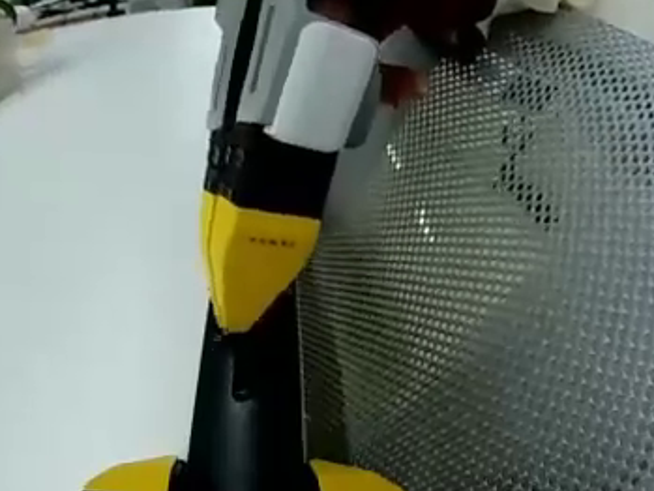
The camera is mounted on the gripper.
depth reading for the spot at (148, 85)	41.4 cm
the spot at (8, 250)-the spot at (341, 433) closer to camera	the spot at (341, 433)
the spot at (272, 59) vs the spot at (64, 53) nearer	the spot at (272, 59)
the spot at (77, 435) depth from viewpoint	11.1 cm
